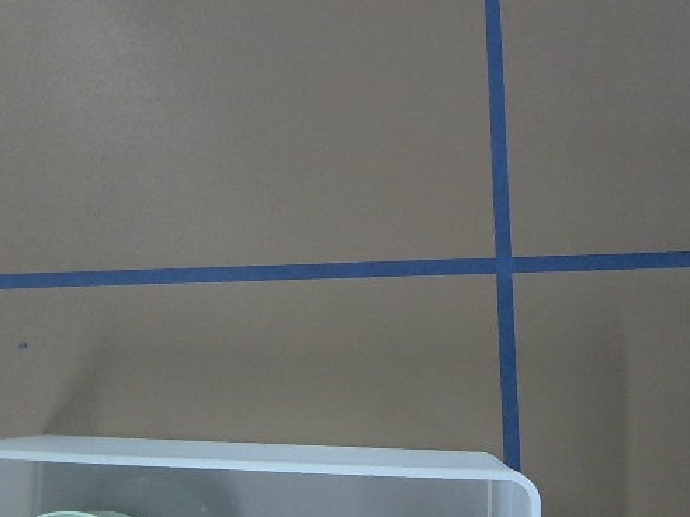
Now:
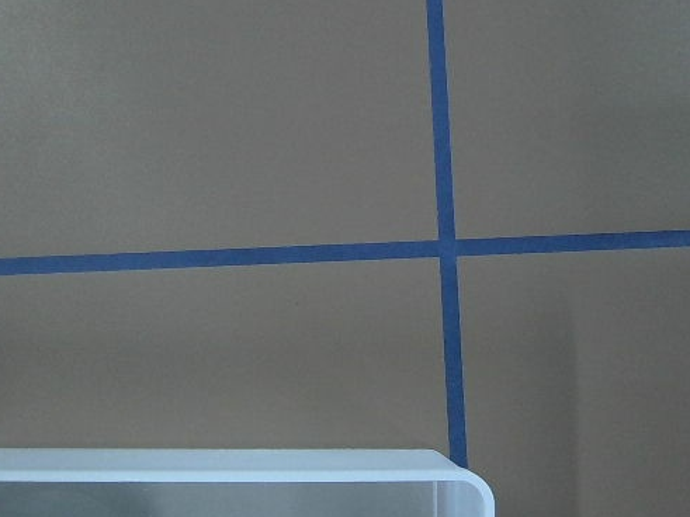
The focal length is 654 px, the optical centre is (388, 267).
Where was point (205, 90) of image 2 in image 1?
[284, 120]
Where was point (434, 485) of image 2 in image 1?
[488, 484]
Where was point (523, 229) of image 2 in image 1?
[576, 248]
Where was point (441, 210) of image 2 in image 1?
[499, 229]
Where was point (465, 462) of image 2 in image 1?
[518, 465]
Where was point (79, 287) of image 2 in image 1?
[173, 296]
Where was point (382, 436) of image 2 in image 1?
[441, 438]
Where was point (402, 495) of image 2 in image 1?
[459, 493]
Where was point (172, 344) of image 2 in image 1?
[252, 349]
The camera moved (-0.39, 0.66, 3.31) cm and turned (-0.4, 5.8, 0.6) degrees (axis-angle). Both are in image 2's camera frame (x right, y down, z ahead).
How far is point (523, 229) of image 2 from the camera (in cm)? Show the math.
In image 1: (576, 248)
Lens distortion: small
Without the rotation = (576, 248) rotated by (0.4, -5.8, -0.6) degrees = (506, 242)
Parallax in x = 506 - 523 = -17 px
Pixels from centre = 506 - 388 = 118 px
Depth = (focal length · move right - pixels from centre · move ahead) / parallax = (654 · (-0.39) - 118 · 3.31) / (-17) = (-255.06 - 390.58) / (-17) = -645.64 / (-17) = 38.0 cm
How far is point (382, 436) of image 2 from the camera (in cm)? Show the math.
In image 1: (441, 438)
Lens distortion: small
Without the rotation = (441, 438) rotated by (0.4, -5.8, -0.6) degrees = (376, 432)
Parallax in x = 376 - 382 = -6 px, too small to triangulate
Estimated depth ≈ 37.5 cm
